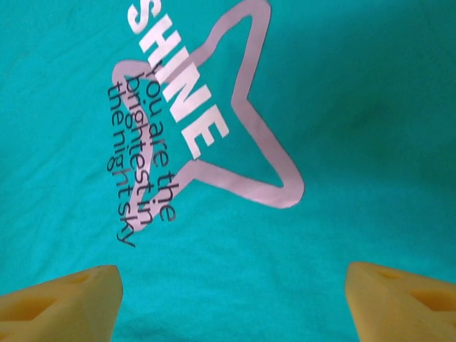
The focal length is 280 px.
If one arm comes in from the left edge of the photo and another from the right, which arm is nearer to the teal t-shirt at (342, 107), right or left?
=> Right.
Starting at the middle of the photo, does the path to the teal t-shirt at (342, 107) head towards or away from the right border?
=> Towards.
